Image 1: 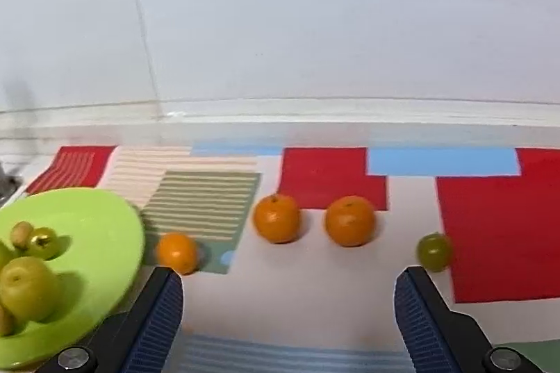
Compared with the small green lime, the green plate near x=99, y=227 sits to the left in the photo.
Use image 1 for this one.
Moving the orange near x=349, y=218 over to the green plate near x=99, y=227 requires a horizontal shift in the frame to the left.
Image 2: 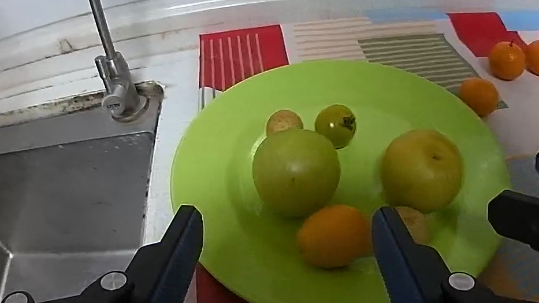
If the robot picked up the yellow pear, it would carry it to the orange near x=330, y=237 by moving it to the left in the frame.
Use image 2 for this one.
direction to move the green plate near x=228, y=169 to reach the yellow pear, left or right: right
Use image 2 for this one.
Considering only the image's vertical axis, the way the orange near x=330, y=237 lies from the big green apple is down.
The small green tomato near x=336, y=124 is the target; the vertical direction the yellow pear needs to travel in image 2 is up.
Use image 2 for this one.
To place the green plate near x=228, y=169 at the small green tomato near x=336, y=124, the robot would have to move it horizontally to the right in the image.
